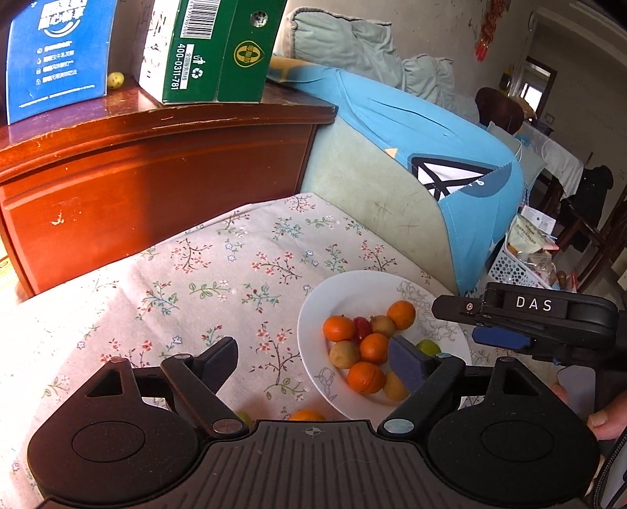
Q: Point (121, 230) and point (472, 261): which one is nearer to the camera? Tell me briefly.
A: Going with point (121, 230).
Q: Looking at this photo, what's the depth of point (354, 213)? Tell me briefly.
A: Roughly 18.0 inches from the viewpoint.
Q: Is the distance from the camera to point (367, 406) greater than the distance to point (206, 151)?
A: No
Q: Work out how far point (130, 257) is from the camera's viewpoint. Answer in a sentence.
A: The depth is 11.6 inches.
